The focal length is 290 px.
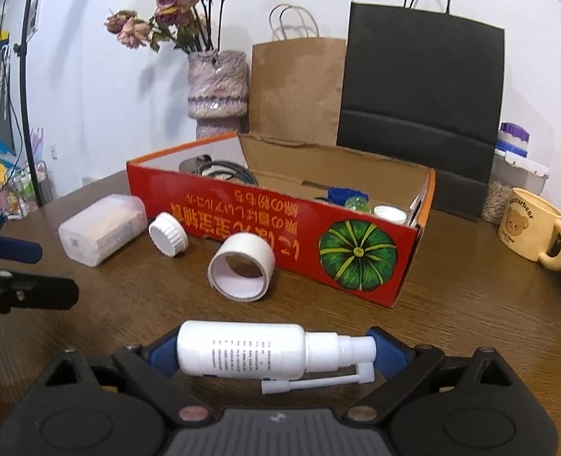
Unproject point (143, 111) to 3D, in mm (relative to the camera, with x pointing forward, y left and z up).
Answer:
(782, 429, 380)

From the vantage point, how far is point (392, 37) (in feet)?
1.133

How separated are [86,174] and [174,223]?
1179 millimetres

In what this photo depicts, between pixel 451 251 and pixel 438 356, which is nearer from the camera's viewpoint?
pixel 438 356

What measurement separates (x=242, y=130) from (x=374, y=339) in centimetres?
58.1

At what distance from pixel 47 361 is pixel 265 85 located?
0.564 meters

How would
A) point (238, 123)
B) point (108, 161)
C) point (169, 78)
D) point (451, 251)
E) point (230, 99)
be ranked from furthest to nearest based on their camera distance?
1. point (108, 161)
2. point (169, 78)
3. point (238, 123)
4. point (230, 99)
5. point (451, 251)

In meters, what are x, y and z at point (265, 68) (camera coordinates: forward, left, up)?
(0.520, 0.029, 0.326)

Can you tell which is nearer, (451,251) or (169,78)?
(451,251)

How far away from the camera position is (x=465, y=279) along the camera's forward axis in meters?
0.243

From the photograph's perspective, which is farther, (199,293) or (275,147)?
(275,147)

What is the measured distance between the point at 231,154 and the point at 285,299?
32.5 cm

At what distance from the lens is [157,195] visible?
0.295 meters

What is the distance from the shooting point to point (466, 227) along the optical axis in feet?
1.174

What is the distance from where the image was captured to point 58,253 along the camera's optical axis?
10.07 inches

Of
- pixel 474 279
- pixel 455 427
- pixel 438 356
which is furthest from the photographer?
pixel 474 279

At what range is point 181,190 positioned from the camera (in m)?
0.270

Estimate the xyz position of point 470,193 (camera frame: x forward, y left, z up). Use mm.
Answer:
(372, -294, 62)

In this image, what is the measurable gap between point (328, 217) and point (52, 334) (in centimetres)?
22.8

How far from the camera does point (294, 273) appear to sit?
0.240 meters

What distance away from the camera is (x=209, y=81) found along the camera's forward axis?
504mm

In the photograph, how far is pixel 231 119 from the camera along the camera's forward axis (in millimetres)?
567

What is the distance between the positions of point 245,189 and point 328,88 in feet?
1.137
